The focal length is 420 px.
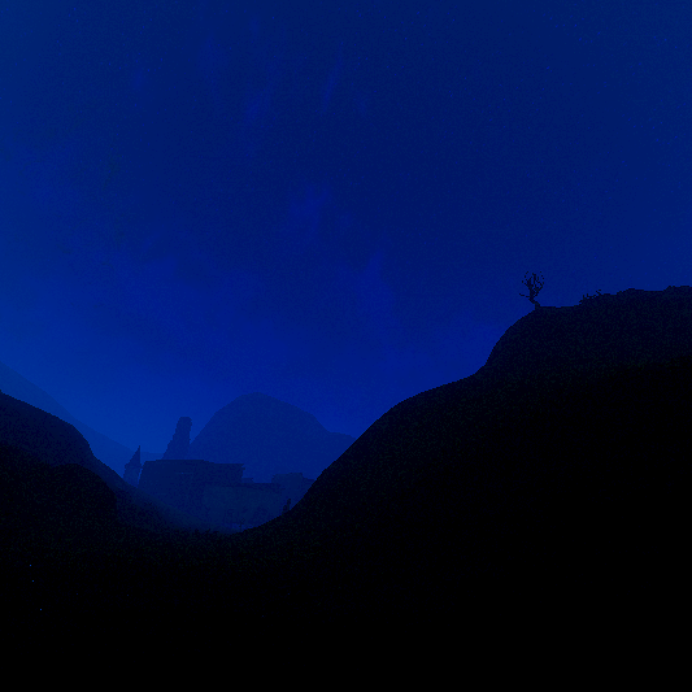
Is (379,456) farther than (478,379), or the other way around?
(478,379)

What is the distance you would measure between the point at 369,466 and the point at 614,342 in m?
19.6

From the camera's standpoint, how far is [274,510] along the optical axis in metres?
77.9

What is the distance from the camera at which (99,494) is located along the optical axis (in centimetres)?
2335

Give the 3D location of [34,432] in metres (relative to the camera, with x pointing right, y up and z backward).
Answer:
(-28.26, -7.97, -39.16)

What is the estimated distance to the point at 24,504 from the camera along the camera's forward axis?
55.5 feet

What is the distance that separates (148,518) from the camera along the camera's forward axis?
1446 inches

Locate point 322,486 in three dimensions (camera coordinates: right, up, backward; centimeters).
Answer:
(-141, -864, -2525)

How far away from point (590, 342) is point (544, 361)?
3673 mm

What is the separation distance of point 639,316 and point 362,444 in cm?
2269

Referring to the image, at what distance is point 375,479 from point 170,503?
229 ft

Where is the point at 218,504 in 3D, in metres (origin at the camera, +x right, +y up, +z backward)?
(-22.63, -28.34, -74.20)

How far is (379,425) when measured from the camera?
2873 centimetres

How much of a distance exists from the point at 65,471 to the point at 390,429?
1852 cm

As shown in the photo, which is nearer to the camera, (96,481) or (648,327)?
(96,481)

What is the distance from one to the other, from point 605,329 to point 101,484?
115 feet

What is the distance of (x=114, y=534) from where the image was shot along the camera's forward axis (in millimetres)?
19977

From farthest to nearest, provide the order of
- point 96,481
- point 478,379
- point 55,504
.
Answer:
1. point 478,379
2. point 96,481
3. point 55,504

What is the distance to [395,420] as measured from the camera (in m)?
27.9

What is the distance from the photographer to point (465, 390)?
2594 cm

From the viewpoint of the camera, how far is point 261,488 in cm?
7646

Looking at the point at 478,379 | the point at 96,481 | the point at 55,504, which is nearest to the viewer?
the point at 55,504
